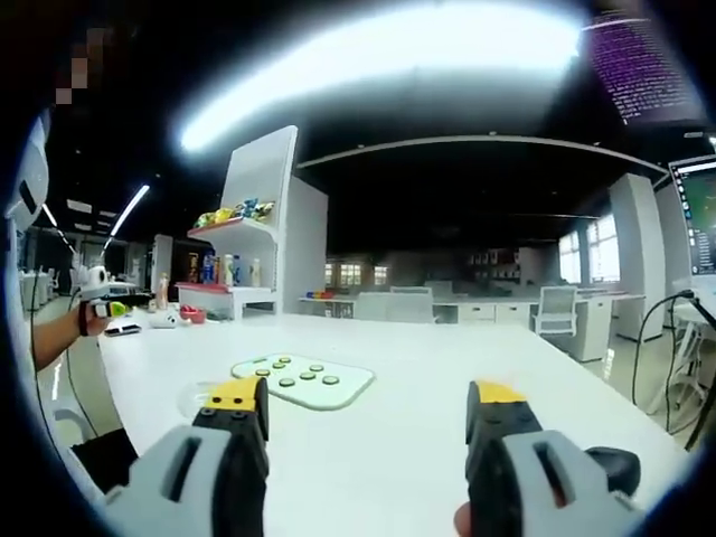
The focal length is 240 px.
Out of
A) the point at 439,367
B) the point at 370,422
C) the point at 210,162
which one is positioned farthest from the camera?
the point at 210,162

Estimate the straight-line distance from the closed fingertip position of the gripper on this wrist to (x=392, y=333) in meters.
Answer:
0.80

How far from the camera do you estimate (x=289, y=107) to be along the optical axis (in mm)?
2187

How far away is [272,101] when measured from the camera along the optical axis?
6.499 feet

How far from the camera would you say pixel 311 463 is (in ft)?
0.61

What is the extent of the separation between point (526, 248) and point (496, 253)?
2.217ft

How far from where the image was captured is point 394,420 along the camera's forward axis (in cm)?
29.1

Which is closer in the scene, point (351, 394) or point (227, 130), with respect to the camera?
point (351, 394)

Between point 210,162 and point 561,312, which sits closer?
point 561,312

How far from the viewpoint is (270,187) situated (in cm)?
141.1

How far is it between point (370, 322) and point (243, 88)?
2338 millimetres

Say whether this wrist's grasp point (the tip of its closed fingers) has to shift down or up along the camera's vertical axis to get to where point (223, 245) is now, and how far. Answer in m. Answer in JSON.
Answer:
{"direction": "up", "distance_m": 0.231}

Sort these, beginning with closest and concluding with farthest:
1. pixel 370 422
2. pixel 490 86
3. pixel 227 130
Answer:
pixel 370 422
pixel 490 86
pixel 227 130

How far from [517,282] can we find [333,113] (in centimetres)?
413.4

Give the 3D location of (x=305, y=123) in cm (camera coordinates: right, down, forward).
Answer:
(-81.5, -184.4, 249.4)

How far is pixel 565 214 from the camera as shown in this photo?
139.99 inches

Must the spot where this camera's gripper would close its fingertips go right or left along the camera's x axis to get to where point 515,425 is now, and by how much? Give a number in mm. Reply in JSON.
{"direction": "right", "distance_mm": 38}

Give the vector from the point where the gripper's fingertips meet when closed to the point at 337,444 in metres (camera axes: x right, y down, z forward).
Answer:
(-0.052, 0.159, 0.101)

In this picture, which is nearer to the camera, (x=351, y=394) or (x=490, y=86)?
(x=351, y=394)

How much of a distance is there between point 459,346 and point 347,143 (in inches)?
119.26

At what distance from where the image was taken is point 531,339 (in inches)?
25.79

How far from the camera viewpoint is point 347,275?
4722mm

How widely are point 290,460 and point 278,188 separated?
1.50m

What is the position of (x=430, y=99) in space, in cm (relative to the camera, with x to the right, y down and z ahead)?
(64.8, -185.5, 202.0)

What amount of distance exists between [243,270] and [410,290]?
5.274ft

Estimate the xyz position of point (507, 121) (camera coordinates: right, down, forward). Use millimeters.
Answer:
(1637, -1774, 2061)

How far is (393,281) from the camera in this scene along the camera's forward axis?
177.02 inches
